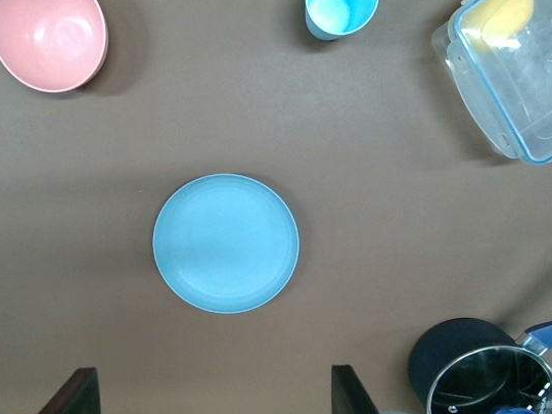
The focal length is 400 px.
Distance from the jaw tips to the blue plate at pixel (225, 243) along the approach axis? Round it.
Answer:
Projected onto the approach axis, the distance from the fingertips to the blue plate comes to 0.41 meters.
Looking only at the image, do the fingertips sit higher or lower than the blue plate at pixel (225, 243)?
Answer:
The fingertips are lower in the image.
